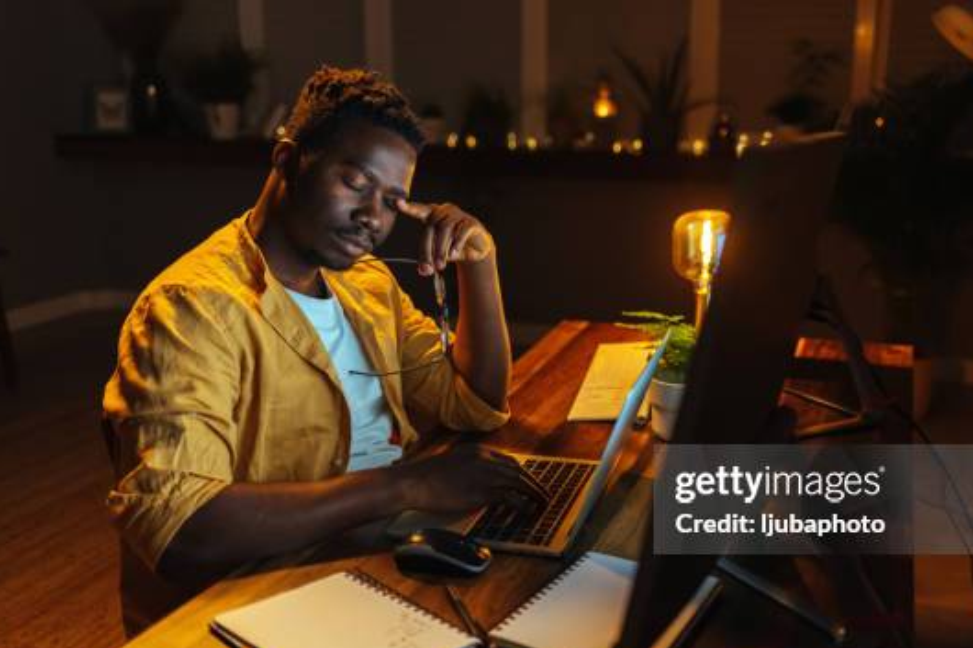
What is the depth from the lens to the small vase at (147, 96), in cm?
512.1
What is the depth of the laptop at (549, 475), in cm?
129.8
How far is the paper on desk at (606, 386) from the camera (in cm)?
189.6
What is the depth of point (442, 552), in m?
1.183
